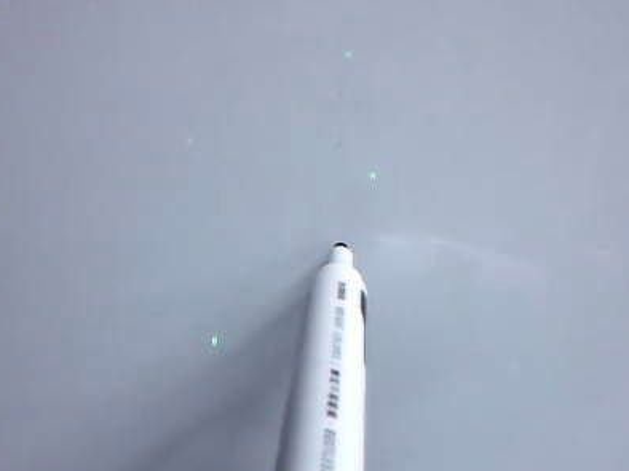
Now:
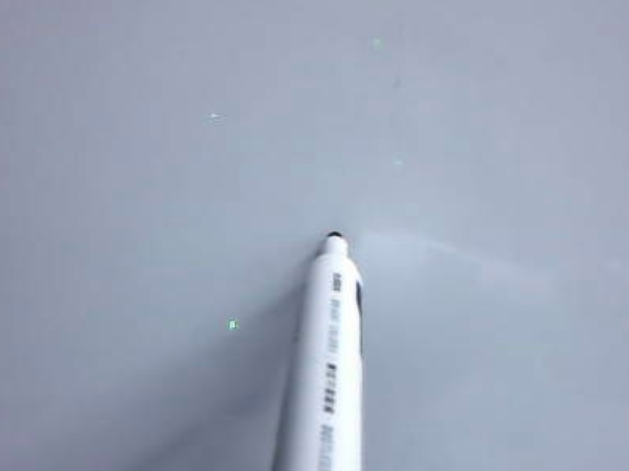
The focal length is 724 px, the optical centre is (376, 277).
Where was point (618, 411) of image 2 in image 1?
[570, 444]
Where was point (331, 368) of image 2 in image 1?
moved
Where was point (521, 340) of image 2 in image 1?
[480, 381]
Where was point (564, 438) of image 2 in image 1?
[523, 469]
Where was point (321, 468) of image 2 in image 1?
moved
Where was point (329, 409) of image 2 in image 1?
moved
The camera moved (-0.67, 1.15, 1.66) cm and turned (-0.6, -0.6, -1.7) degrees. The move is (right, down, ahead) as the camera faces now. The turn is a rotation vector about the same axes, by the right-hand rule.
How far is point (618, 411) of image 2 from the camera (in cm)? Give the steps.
Match in image 1: (570, 444)
Lens distortion: small
Without the rotation = (570, 444) rotated by (0.6, 0.6, 1.7) degrees = (573, 442)
Shift in x = 573 - 618 = -45 px
Pixels from centre = 573 - 376 = 197 px
Depth = (focal length · move right - pixels from centre · move ahead) / shift = (724 · (-0.67) - 197 · 1.66) / (-45) = (-485.08 - 327.02) / (-45) = -812.1 / (-45) = 18.0 cm
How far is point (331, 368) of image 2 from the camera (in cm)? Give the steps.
Match in image 1: it moved, so can't triangulate
Depth ≈ 13.5 cm
